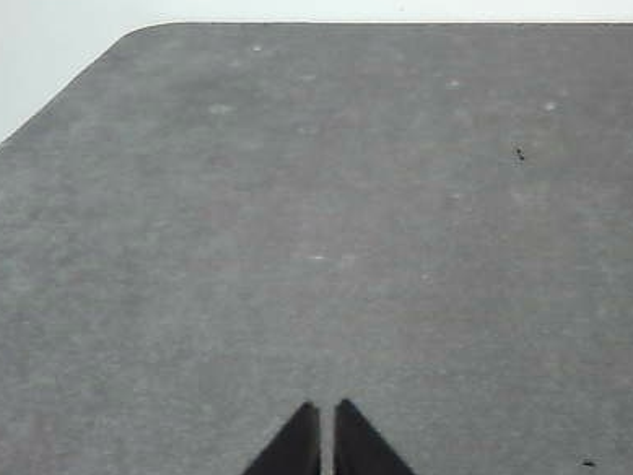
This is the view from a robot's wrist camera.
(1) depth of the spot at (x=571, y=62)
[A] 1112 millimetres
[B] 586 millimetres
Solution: [B] 586 millimetres
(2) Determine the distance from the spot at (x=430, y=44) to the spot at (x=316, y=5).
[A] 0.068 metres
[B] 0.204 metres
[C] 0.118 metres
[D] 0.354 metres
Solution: [C] 0.118 metres
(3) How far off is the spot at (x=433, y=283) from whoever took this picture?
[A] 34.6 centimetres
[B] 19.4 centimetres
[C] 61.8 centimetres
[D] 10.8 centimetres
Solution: [A] 34.6 centimetres
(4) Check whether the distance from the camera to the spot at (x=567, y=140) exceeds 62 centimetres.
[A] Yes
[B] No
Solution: [B] No
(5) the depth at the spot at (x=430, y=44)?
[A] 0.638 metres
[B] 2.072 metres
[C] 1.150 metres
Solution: [A] 0.638 metres
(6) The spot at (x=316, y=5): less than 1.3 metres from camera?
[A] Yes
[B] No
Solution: [A] Yes
